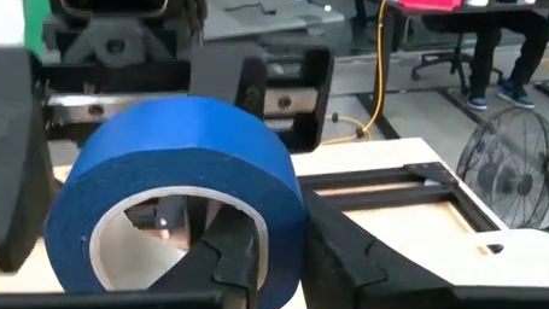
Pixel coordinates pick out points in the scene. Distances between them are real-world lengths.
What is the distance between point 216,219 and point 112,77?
97mm

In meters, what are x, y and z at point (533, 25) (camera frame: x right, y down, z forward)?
(1.554, -0.775, 2.428)

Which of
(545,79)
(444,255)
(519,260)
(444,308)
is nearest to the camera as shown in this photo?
(444,308)

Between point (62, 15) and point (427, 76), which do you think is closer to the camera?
point (62, 15)

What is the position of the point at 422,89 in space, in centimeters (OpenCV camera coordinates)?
(113.7, -50.1, 308.6)

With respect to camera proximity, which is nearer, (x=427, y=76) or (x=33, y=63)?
(x=33, y=63)

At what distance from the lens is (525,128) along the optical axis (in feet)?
5.125

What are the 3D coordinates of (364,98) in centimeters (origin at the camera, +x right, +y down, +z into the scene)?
(66.2, -41.7, 293.4)

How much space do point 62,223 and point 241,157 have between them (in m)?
0.040

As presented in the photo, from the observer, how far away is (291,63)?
17.2 centimetres

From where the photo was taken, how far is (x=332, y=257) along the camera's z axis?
7.0 cm

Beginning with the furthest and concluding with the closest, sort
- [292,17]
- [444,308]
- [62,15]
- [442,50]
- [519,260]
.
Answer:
[442,50] → [292,17] → [519,260] → [62,15] → [444,308]

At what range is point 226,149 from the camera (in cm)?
7.3

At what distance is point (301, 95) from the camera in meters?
0.175

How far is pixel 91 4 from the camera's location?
154 mm

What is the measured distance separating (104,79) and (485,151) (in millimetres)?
1577

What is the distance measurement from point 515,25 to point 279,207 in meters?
2.900

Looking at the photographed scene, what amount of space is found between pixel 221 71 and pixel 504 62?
3.528 m

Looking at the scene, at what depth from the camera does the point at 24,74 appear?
4.79 inches

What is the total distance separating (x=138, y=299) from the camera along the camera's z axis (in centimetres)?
3.5

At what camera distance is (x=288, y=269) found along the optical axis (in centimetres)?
9.1

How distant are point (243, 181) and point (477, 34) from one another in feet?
9.415
